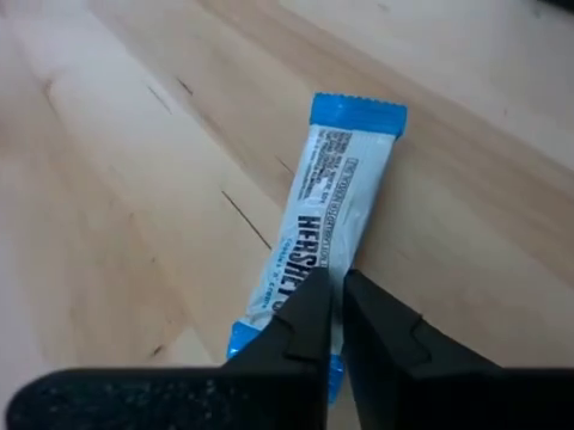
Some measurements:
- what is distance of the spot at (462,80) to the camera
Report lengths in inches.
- Close to 5.3 inches.
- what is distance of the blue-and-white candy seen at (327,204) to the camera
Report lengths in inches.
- Close to 4.3 inches.
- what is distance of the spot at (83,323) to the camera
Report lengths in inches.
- Close to 4.8 inches.
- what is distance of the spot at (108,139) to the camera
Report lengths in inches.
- Close to 6.2 inches.
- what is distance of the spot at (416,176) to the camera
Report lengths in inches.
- Close to 4.8 inches.
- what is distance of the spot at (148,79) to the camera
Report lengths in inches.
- Close to 6.6 inches.
